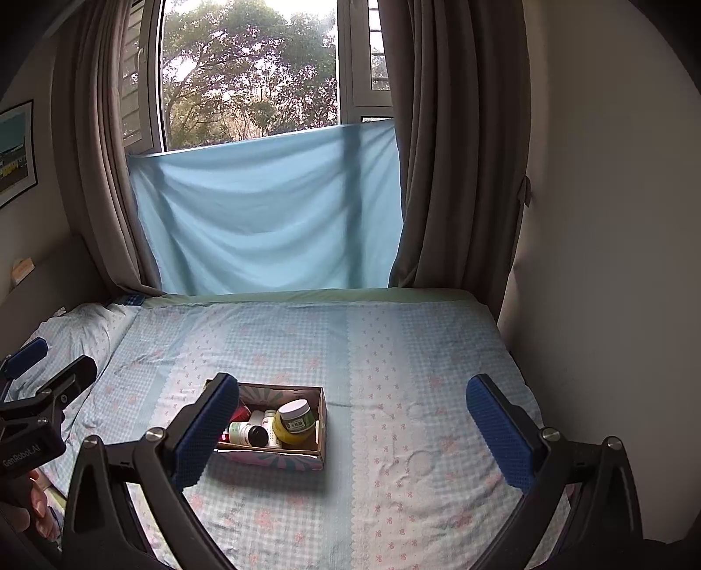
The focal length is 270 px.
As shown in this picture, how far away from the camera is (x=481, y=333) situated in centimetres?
85.0

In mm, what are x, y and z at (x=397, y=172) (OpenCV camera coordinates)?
(187, -516, 1003)

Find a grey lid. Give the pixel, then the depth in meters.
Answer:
(295, 406), 0.558 meters

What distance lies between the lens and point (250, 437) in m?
0.510

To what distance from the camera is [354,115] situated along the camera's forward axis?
850 mm

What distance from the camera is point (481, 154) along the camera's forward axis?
2.319ft

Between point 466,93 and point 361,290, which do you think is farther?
point 361,290

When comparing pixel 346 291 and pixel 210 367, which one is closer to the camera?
pixel 210 367

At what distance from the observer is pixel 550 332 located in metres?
0.726

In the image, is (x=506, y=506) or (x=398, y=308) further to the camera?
(x=398, y=308)

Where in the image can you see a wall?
(605,263)

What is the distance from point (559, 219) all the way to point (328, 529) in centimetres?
103.6

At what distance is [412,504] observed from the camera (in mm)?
453

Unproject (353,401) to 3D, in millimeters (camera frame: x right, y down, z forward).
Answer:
(7, 274, 684)

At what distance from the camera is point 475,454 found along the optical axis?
528mm

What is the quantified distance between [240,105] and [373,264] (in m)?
0.963

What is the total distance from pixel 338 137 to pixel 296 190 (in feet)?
0.935

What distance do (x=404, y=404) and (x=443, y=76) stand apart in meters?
0.907

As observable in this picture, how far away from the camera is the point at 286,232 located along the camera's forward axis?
116.8cm
